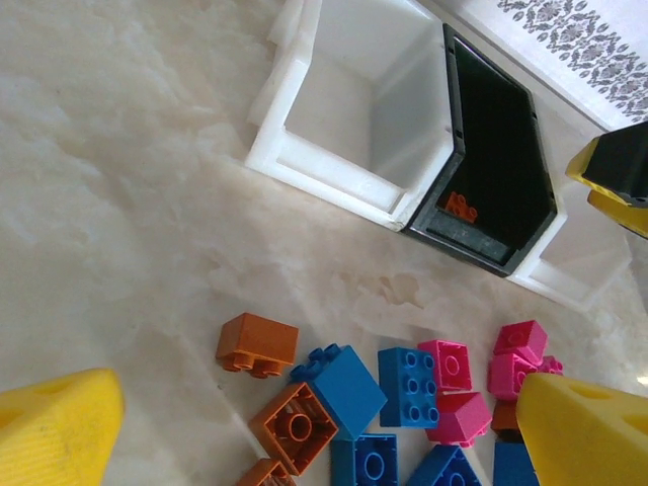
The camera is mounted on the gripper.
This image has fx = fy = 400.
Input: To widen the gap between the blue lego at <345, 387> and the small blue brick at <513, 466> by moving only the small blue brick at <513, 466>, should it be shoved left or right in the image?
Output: right
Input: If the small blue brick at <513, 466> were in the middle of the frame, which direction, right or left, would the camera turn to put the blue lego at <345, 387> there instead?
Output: left
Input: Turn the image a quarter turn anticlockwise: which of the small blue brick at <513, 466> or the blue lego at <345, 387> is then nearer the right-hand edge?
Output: the small blue brick
